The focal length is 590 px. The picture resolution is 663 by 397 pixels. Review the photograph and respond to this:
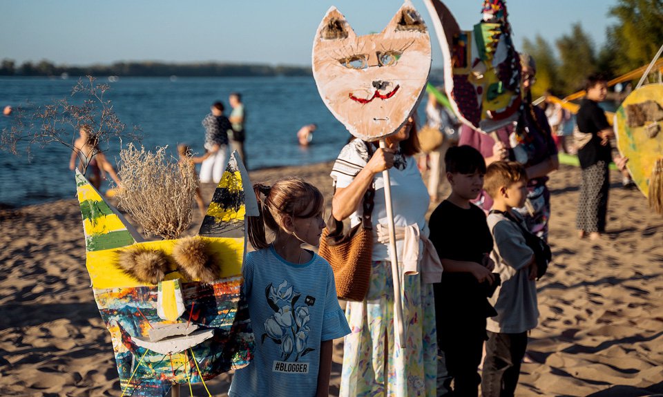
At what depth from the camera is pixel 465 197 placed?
301 centimetres

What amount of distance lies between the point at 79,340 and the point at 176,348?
327 centimetres

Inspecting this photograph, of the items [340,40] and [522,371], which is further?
[522,371]

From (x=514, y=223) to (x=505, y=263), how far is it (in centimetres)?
23

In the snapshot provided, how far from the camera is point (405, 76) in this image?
8.30 feet

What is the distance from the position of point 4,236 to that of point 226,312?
24.9 feet

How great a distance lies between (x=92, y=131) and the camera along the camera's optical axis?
1.85 m

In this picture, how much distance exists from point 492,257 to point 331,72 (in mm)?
1486

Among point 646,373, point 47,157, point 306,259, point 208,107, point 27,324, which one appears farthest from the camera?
point 208,107

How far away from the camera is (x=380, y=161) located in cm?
246

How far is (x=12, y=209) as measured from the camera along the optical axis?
34.5ft

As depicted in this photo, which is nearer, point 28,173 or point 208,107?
point 28,173

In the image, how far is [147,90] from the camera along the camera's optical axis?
7844 cm

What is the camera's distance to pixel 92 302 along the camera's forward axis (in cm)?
540

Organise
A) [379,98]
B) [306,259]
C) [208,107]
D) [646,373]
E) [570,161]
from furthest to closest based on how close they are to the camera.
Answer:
[208,107] > [570,161] > [646,373] > [379,98] > [306,259]

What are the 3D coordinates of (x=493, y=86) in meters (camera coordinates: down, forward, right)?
(-0.68, 3.63, 0.99)

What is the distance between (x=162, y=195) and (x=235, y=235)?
0.82 ft

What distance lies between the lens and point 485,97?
3588mm

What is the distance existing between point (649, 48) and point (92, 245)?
65.7ft

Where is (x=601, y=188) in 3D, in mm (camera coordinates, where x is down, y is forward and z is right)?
(-120, 7391, 3366)

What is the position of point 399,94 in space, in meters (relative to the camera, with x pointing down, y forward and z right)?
(-0.44, 2.54, 0.29)

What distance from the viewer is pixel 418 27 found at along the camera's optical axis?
100 inches

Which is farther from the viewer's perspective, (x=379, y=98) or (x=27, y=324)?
(x=27, y=324)
